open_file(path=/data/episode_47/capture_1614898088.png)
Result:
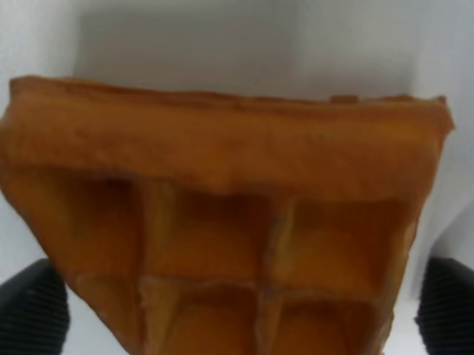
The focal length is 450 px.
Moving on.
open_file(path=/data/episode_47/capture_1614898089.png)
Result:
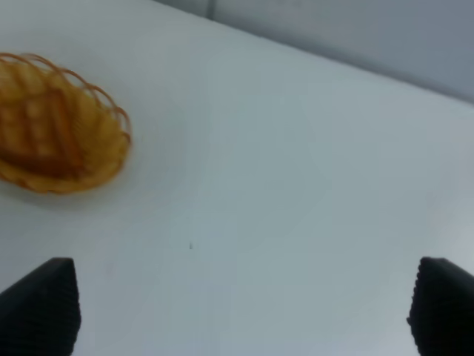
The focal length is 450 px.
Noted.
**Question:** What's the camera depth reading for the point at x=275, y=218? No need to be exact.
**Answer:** About 0.46m

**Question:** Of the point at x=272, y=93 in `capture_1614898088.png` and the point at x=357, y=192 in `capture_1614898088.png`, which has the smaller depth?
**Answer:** The point at x=357, y=192 in `capture_1614898088.png`

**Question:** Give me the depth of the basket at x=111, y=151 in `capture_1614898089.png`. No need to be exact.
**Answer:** About 0.43m

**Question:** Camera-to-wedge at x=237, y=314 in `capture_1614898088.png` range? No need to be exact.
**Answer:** About 0.10m

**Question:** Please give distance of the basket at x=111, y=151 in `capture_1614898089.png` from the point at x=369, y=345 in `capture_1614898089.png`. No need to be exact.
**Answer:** About 0.31m

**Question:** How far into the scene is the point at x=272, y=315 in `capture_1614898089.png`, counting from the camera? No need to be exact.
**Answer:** About 0.43m

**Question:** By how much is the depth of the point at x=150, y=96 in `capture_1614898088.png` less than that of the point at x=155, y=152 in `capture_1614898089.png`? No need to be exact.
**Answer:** 0.38m

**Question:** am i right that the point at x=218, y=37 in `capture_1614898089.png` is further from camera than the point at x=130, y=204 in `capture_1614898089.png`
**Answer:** Yes

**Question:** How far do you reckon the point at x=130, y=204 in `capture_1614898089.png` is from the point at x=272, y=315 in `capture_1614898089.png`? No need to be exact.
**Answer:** About 0.18m

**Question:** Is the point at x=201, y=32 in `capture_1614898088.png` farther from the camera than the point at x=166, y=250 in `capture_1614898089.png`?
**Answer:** No

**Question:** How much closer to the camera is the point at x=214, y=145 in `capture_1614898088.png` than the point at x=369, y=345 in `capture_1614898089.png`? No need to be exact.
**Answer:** 0.35m

